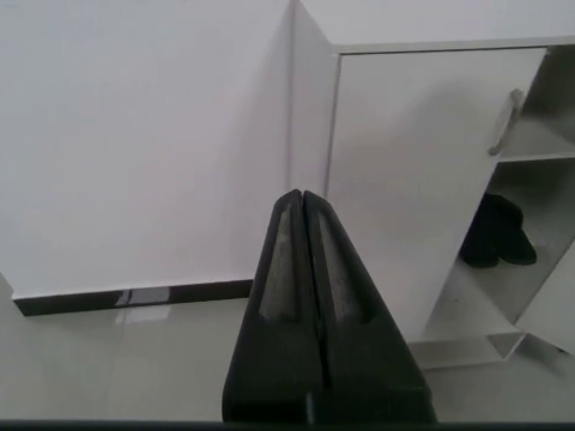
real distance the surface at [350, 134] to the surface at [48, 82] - 44.9 centimeters
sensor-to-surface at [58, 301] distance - 85.1 centimeters
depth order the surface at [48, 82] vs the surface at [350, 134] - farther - the surface at [48, 82]
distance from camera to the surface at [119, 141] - 62.7 centimeters
